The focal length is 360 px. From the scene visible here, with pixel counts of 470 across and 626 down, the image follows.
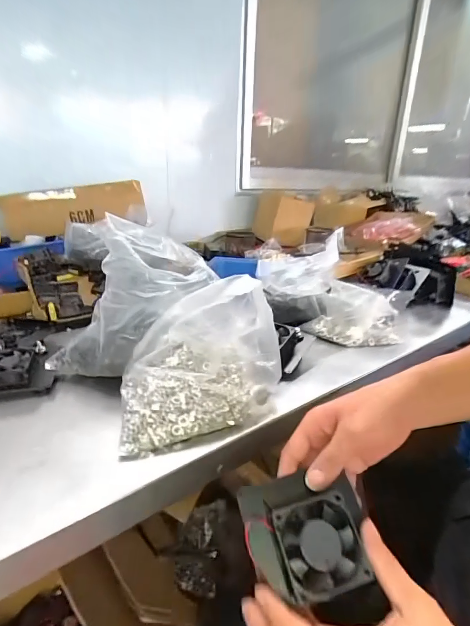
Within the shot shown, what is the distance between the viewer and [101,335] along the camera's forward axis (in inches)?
17.17

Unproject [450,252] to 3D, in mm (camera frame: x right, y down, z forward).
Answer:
(735, -206, 1234)

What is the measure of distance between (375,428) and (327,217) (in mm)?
1117

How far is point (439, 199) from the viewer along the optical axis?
196.1 cm

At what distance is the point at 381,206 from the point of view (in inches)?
54.91

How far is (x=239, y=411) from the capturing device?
15.14 inches

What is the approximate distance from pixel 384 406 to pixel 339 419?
4.1cm

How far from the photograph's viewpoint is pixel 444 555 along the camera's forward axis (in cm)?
50.0

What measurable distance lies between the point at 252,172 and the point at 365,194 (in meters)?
0.488

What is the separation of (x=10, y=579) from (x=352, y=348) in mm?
485

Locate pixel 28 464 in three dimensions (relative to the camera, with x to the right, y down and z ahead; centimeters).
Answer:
(-24.8, 18.3, 43.5)

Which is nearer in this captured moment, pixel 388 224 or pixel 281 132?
pixel 388 224

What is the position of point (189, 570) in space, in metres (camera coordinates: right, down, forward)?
(-0.099, 0.563, 0.792)

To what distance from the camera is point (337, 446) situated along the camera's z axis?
31.5 centimetres

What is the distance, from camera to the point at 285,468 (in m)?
0.329

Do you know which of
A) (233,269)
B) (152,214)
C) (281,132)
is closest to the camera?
(233,269)

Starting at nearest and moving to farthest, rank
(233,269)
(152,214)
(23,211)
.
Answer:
(233,269), (23,211), (152,214)

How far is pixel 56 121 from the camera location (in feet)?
3.395

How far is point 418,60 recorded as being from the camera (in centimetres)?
145.7

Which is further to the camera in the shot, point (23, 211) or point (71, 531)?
point (23, 211)

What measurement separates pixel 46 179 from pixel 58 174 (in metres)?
0.058

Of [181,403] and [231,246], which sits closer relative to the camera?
[181,403]

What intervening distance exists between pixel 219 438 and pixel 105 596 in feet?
1.340
